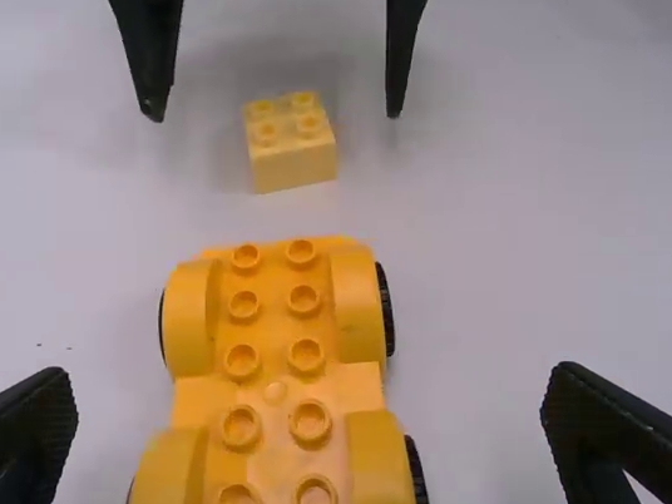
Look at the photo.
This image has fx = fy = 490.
Q1. The gripper should back off from the dark wheel at (418,464); which way should it move sideways?
A1. left

Q2. In the camera frame, which vertical direction should the end effector take to move toward the dark wheel at (418,464): up or down?
A2. down

